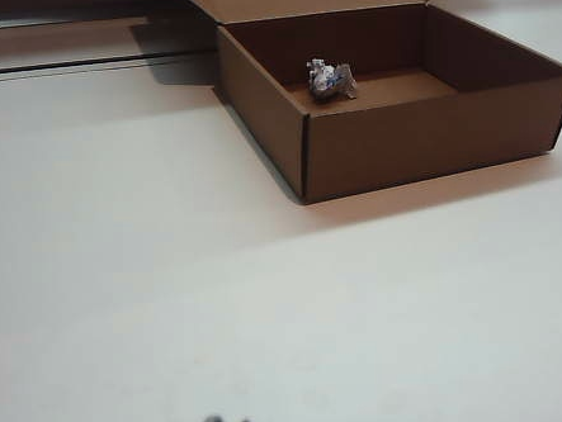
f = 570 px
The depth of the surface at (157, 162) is 16 inches.
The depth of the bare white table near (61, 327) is 11 inches.
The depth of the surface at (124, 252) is 13 inches.
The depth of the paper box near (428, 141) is 15 inches.
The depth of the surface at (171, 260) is 13 inches.
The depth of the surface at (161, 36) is 25 inches.
